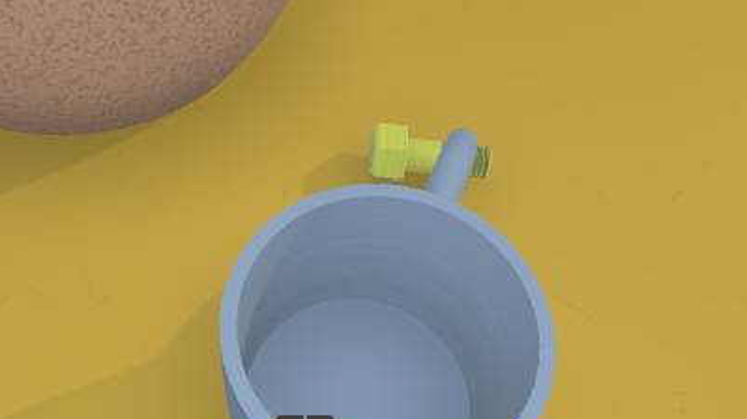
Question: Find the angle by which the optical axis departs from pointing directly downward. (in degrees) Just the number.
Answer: 34

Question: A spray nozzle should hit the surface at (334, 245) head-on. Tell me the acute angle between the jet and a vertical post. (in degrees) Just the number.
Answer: 89

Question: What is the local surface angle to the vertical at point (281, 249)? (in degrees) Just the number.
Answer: 0

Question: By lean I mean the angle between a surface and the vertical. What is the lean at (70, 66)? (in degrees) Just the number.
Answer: 10

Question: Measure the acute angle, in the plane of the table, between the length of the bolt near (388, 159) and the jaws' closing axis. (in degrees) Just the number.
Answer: 3

